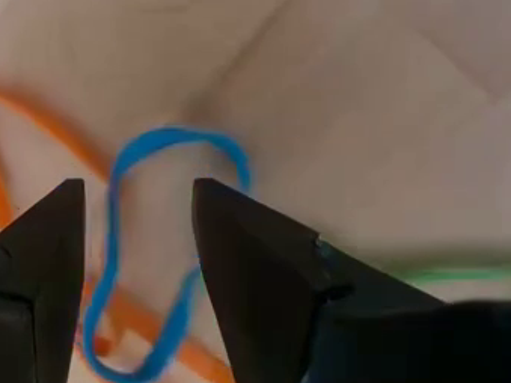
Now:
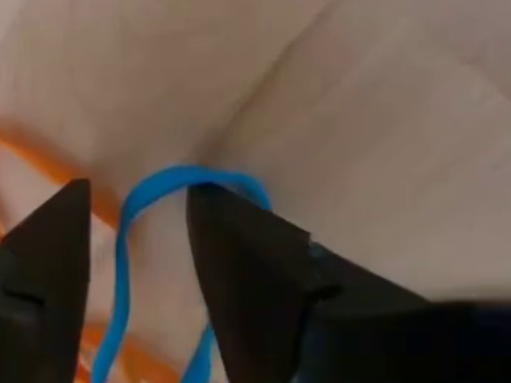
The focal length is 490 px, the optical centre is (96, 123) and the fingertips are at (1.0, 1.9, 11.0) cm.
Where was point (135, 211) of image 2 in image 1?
[126, 168]
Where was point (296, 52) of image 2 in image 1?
[274, 24]
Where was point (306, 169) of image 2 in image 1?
[281, 131]
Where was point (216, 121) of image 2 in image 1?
[200, 85]
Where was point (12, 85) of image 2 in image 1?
[13, 51]
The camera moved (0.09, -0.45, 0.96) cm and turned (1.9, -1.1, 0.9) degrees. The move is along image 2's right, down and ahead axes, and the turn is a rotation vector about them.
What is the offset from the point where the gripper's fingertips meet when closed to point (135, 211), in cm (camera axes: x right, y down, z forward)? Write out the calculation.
Same point in image 1: (126, 168)
Lens distortion: small
With the camera's turn undone = (126, 168) rotated by (-1.9, 1.1, -0.9) degrees = (136, 184)
Disparity in y = 184 - 211 = -27 px
Pixels from centre = 184 - 123 = 61 px
Depth = (focal length * move down - pixels from centre * move ahead) / disparity = (490 * (-0.45) - 61 * 0.96) / (-27) = (-220.5 - 58.56) / (-27) = -279.06 / (-27) = 10.3 cm
Right of the camera = (x - centre x) * depth / focal length = (135 - 96) * 10.3 / 490 = 0.8 cm
Down from the camera = (y - centre y) * depth / focal length = (211 - 123) * 10.3 / 490 = 1.8 cm
From the fingertips = (right, down, depth) - fingertips = (0.8, 1.8, 10.3) - (1.0, 1.9, 11.0) = (-0.2, -0.1, -0.7) cm
Between the fingers? yes
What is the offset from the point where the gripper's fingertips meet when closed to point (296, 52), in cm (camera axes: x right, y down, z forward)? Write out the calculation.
Same point in image 1: (274, 24)
Lens distortion: small
With the camera's turn undone = (274, 24) rotated by (-1.9, 1.1, -0.9) degrees = (282, 37)
Disparity in y = 37 - 52 = -15 px
Pixels from centre = 37 - 123 = -86 px
Depth = (focal length * move down - pixels from centre * move ahead) / disparity = (490 * (-0.45) - (-86) * 0.96) / (-15) = (-220.5 - (-82.56)) / (-15) = -137.94 / (-15) = 9.2 cm
Right of the camera = (x - centre x) * depth / focal length = (296 - 96) * 9.2 / 490 = 3.8 cm
Down from the camera = (y - centre y) * depth / focal length = (52 - 123) * 9.2 / 490 = -1.3 cm
From the fingertips = (right, down, depth) - fingertips = (3.8, -1.3, 9.2) - (1.0, 1.9, 11.0) = (2.8, -3.2, -1.8) cm
Between the fingers? no
